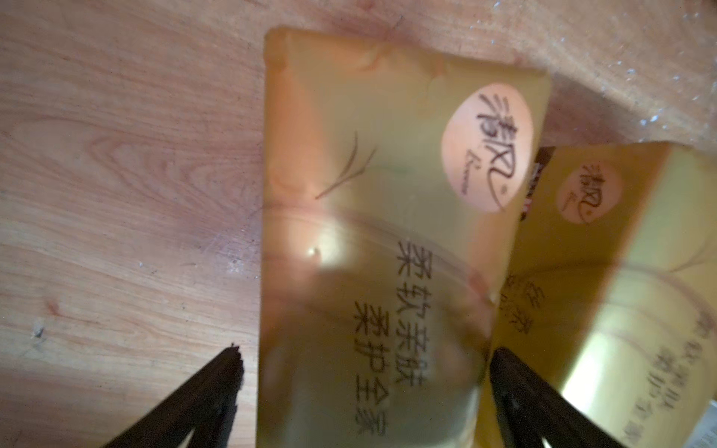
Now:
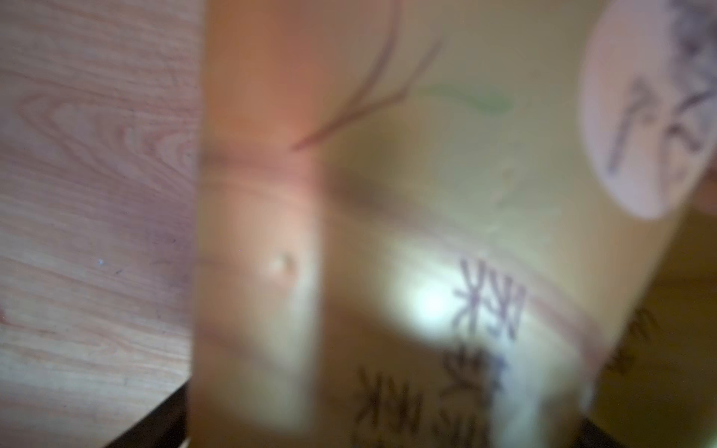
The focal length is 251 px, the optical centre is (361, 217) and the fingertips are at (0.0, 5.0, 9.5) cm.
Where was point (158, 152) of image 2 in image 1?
[191, 179]
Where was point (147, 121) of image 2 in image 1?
[184, 156]
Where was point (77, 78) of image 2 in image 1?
[134, 127]
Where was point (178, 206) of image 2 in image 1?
[204, 220]
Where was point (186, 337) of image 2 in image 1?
[205, 325]
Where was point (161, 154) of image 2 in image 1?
[193, 181]
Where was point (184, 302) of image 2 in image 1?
[204, 296]
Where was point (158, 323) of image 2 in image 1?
[183, 313]
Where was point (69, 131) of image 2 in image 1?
[124, 165]
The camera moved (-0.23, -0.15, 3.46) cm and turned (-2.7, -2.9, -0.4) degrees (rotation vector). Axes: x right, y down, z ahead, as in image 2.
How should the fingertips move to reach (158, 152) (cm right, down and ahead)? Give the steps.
Same point in image 1: (191, 179)
Lens distortion: small
With the camera's turn undone = (191, 179) rotated by (2.7, 2.9, 0.4) degrees = (208, 167)
Parallax in x = 208 - 158 = 50 px
Pixels from centre = 208 - 361 = -153 px
Depth = (focal length · move right - pixels from centre · move ahead) / parallax = (251 · (-0.23) - (-153) · 3.46) / 50 = (-57.73 - (-529.38)) / 50 = 471.65 / 50 = 9.4 cm
Right of the camera ≈ -7.7 cm
Down from the camera ≈ -2.3 cm
From the fingertips = (right, down, depth) - fingertips = (-7.7, -2.3, 9.4) - (0.0, 5.0, 9.5) = (-7.7, -7.3, -0.1) cm
Between the fingers? no
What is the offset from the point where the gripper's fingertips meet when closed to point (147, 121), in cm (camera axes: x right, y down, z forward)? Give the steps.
Same point in image 1: (184, 156)
Lens distortion: small
With the camera's turn undone = (184, 156) rotated by (2.7, 2.9, 0.4) degrees = (201, 144)
Parallax in x = 201 - 147 = 54 px
Pixels from centre = 201 - 361 = -160 px
Depth = (focal length · move right - pixels from centre · move ahead) / parallax = (251 · (-0.23) - (-160) · 3.46) / 54 = (-57.73 - (-553.6)) / 54 = 495.87 / 54 = 9.2 cm
Right of the camera ≈ -7.9 cm
Down from the camera ≈ -3.3 cm
From the fingertips = (right, down, depth) - fingertips = (-7.9, -3.3, 9.2) - (0.0, 5.0, 9.5) = (-7.9, -8.3, -0.3) cm
Between the fingers? no
